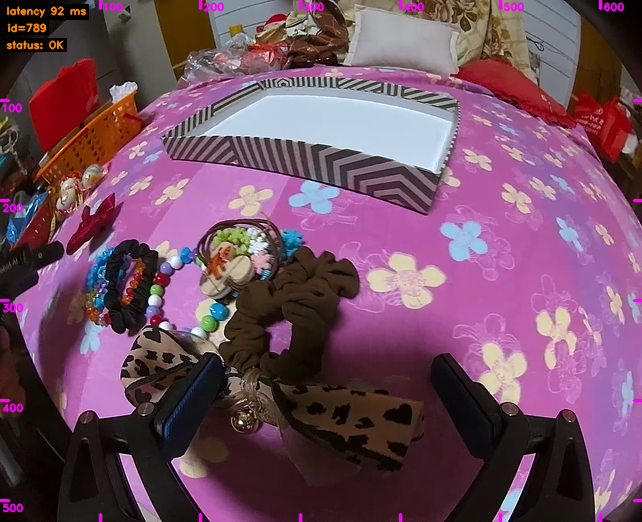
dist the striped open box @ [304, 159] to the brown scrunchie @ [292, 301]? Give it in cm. 11.9 cm
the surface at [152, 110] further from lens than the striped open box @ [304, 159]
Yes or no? yes
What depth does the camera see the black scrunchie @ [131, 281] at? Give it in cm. 14.6 cm
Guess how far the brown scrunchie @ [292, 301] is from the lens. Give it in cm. 11.5 cm
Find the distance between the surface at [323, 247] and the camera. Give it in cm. 15.5 cm
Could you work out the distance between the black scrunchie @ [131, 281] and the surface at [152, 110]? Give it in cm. 69.6 cm
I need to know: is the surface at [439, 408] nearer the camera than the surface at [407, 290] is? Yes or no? yes
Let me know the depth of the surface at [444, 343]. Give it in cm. 11.7 cm
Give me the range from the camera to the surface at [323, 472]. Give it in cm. 8.3 cm
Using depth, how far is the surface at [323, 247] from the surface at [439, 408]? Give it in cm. 11.5 cm
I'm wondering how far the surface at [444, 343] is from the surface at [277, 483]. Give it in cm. 10.9 cm
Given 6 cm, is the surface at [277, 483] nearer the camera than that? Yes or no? no
